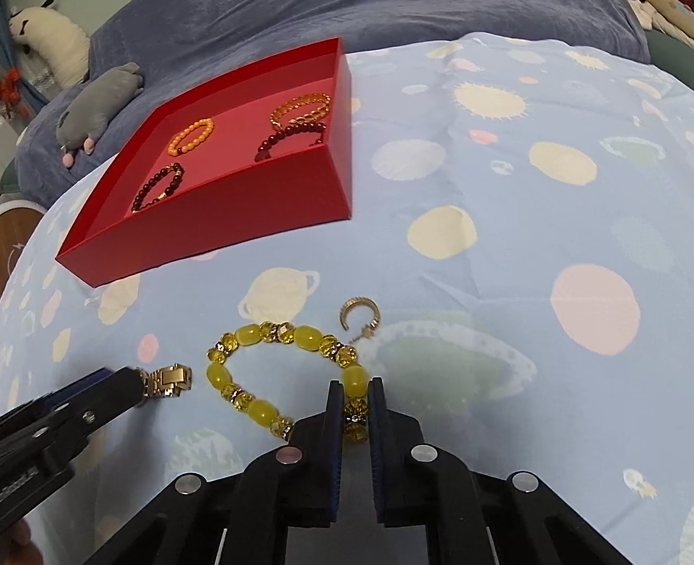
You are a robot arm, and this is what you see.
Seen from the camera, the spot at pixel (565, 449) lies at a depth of 3.5 inches.
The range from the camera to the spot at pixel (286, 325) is 5.9 inches.
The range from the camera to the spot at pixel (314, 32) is 26.5 inches.
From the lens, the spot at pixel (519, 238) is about 5.7 inches away.
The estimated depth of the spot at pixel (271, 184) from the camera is 6.1 inches.
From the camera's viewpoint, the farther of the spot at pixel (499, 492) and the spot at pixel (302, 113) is the spot at pixel (302, 113).
